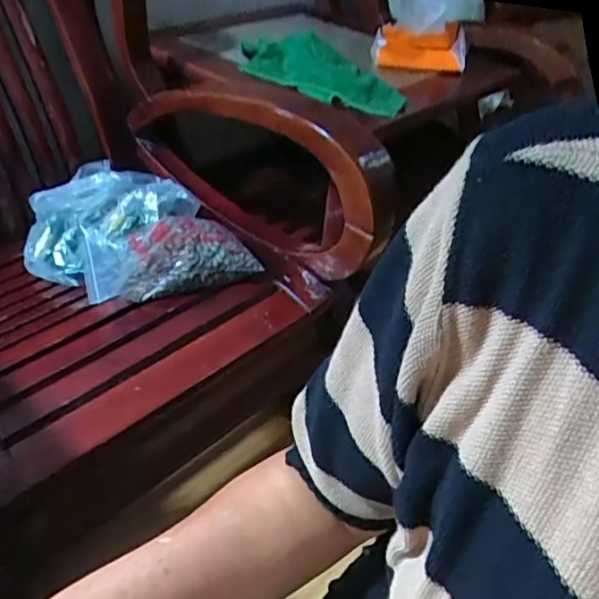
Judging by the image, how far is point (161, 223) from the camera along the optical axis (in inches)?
33.25

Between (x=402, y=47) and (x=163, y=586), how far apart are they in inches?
33.47

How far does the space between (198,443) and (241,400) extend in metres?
0.09

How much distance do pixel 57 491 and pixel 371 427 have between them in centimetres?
52.3

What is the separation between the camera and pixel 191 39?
92.9cm

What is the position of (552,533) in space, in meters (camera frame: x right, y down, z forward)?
(0.091, 0.084, 0.212)

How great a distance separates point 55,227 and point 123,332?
0.26 metres

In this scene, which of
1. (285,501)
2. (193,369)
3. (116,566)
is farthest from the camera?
(193,369)

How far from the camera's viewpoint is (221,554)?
1.233ft

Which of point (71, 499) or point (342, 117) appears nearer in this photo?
point (71, 499)

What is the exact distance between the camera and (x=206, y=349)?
2.410 ft

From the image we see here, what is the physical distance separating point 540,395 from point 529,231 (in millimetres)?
61

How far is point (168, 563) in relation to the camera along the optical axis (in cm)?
35.9

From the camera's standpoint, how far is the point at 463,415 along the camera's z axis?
0.24 metres

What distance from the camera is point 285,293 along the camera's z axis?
0.82 meters

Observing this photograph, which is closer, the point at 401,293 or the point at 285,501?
the point at 401,293

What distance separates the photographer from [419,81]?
36.40 inches

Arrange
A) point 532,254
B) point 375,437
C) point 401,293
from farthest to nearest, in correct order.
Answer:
point 375,437 → point 401,293 → point 532,254

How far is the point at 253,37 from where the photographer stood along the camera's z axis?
90.6 cm

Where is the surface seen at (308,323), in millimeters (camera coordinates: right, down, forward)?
(13, 33, 805)

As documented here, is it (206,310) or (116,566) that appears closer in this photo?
(116,566)

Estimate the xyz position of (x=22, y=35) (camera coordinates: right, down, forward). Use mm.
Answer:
(-592, -565, 1255)

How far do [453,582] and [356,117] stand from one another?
675 mm
